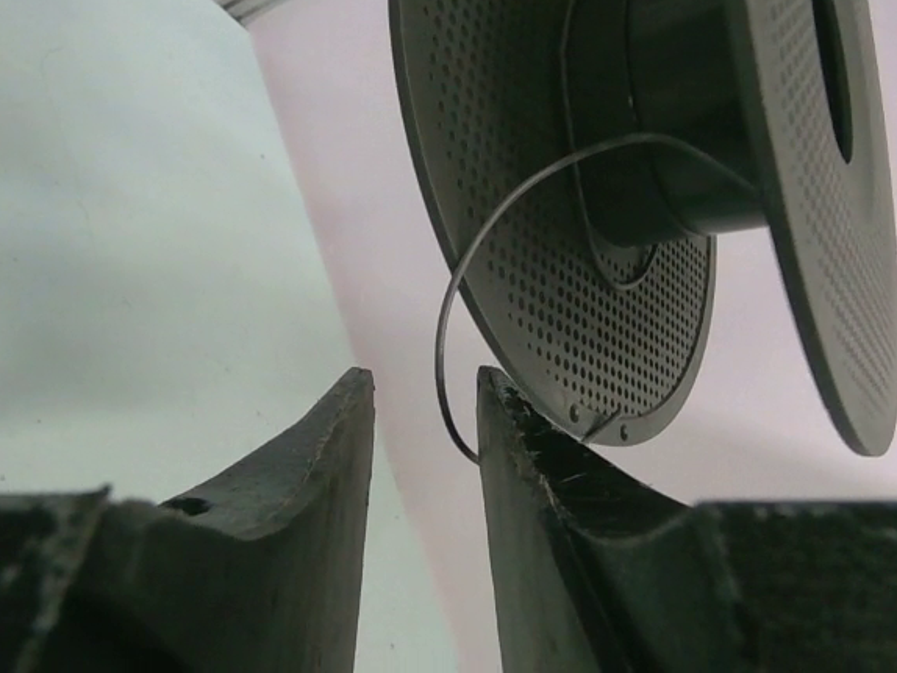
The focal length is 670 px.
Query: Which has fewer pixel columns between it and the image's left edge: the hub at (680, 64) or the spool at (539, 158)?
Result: the spool
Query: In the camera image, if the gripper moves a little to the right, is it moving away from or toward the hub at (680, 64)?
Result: toward
